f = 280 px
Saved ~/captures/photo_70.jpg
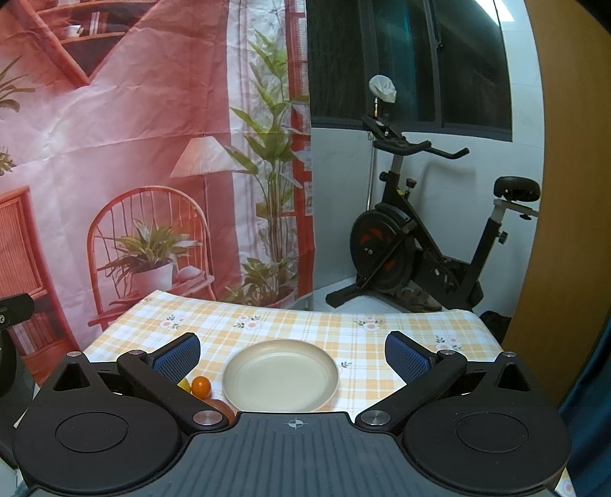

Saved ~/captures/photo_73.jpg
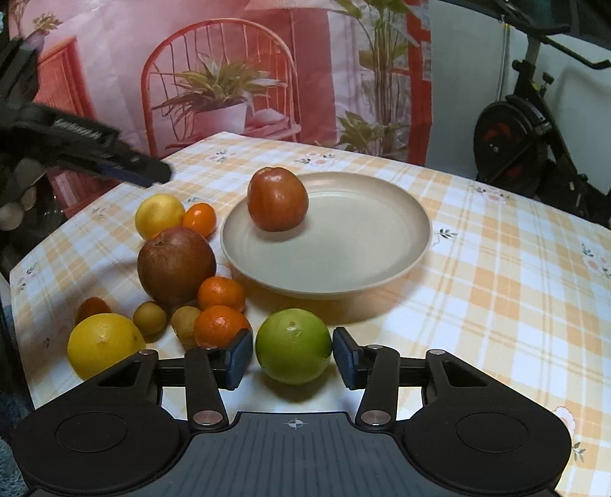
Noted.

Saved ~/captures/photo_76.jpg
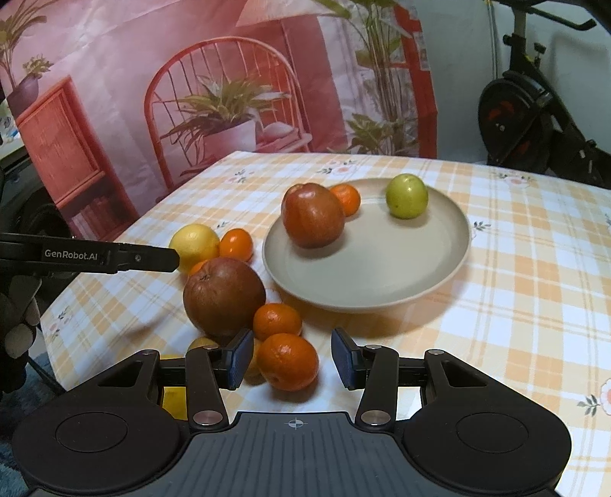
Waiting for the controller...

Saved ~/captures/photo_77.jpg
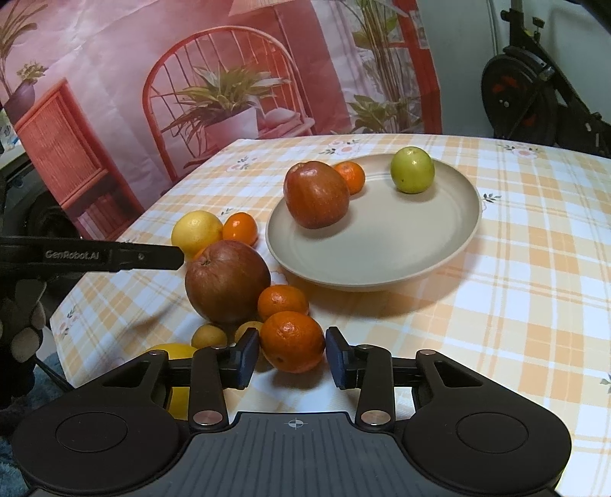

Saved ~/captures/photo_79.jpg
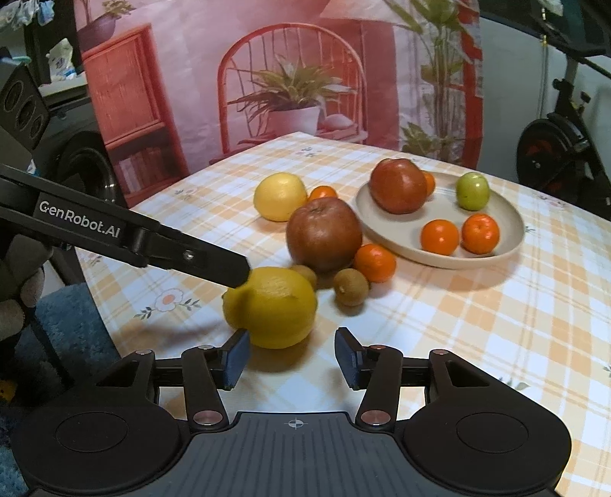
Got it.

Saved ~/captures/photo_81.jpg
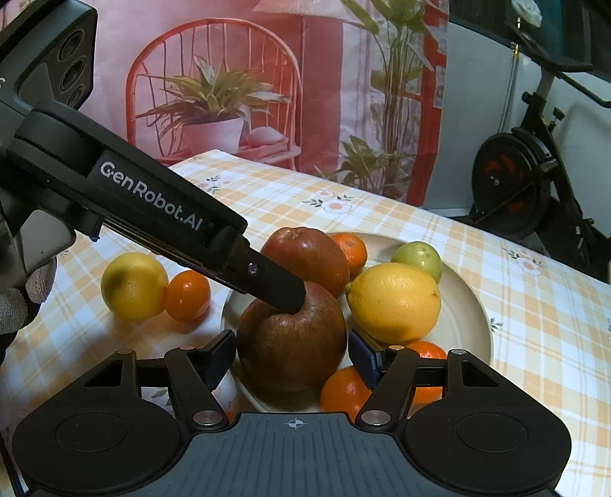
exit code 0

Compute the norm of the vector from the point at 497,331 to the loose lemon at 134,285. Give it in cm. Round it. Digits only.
30
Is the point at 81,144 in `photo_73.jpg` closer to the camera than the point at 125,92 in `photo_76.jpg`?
Yep
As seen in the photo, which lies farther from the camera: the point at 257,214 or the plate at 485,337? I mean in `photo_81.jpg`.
point at 257,214
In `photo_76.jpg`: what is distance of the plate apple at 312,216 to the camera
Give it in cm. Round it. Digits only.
26
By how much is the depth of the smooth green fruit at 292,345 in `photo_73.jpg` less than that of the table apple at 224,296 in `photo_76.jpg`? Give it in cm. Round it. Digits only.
7
